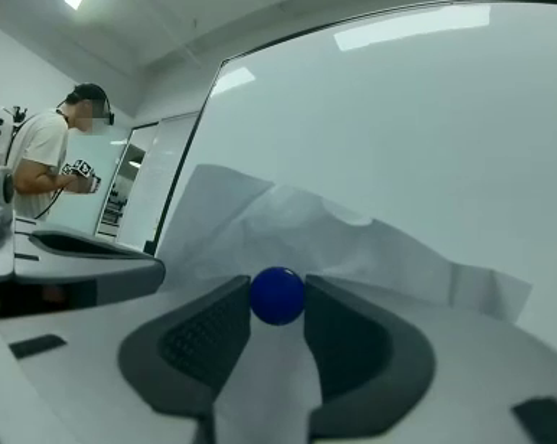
(1) Find the distance between the blue ball-shaped magnet @ <277, 296> and the camera.
[A] 11.9cm
[B] 6.8cm
Solution: A
(2) Need to know the nearer one: the point at <292, 10> or the point at <91, 214>.
[A] the point at <292, 10>
[B] the point at <91, 214>
Solution: A
(3) Depth of the point at <326, 6> from the viewer?
[A] 822.1cm
[B] 239.2cm
[C] 129.0cm
[D] 443.5cm
Solution: C
(4) depth check: the point at <429, 130> beyond the point at <318, 333>?
[A] Yes
[B] No
Solution: A
